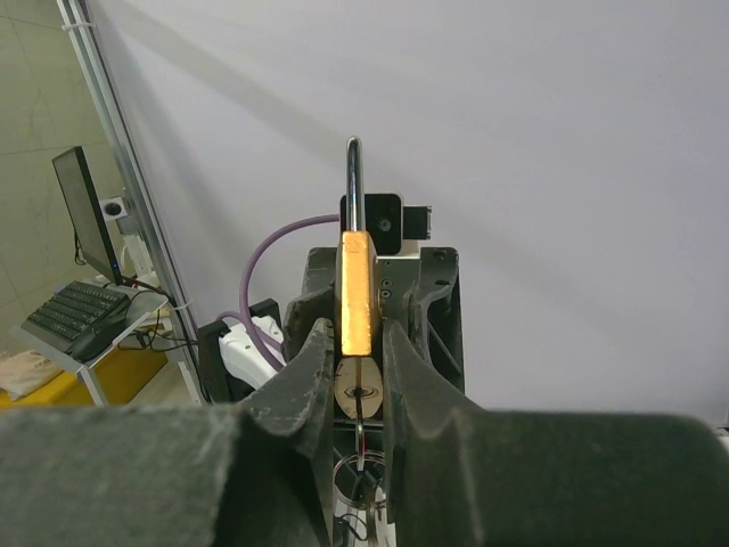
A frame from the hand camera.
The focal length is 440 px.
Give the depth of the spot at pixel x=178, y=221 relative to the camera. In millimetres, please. about 814mm
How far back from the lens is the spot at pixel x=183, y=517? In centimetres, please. about 2.9cm
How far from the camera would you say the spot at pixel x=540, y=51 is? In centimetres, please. about 65.5cm
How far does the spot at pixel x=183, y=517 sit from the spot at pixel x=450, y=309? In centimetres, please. about 21.9cm
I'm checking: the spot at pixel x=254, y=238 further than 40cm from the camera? yes
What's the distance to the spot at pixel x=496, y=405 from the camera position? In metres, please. about 0.886m
